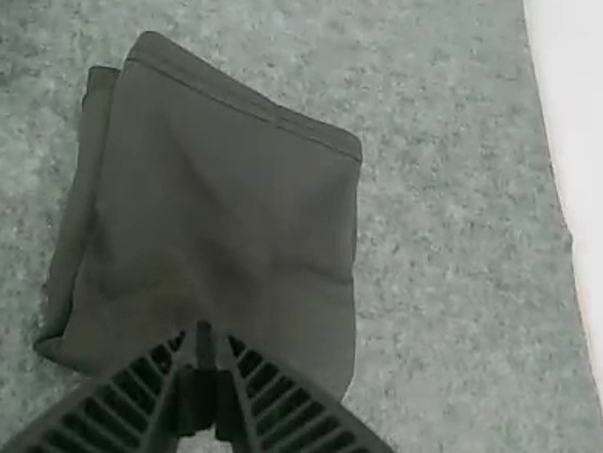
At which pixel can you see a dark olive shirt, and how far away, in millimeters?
[214, 230], 360 millimeters

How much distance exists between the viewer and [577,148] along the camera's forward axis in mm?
558

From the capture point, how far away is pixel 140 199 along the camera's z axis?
336 millimetres

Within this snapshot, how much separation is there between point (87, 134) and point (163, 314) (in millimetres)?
98

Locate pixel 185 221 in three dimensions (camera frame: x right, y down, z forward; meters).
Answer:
(-0.059, -0.003, 0.350)

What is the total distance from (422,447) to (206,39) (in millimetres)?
274

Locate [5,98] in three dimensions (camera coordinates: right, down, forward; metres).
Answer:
(-0.146, -0.063, 0.338)

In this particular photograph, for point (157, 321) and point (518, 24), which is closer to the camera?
point (157, 321)

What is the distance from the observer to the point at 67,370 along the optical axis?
1.042 ft

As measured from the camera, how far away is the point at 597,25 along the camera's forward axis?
0.553 m

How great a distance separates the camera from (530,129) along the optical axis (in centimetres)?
56.4

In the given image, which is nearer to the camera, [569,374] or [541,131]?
[569,374]

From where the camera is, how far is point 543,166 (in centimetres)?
55.8

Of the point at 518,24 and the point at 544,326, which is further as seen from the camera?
the point at 518,24

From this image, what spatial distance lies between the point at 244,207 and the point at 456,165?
19.6cm

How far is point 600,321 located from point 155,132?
361 mm

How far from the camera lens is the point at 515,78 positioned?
57.3cm

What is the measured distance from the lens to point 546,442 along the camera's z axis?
0.472 m
